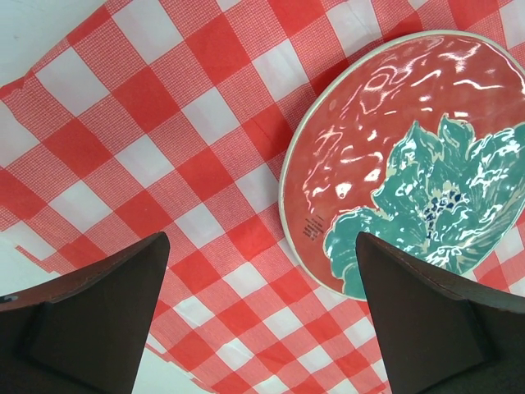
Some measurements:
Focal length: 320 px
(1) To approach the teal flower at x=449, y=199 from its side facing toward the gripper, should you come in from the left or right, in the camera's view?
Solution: left
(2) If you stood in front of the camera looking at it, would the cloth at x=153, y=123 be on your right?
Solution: yes
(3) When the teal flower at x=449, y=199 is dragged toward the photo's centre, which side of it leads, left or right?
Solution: left
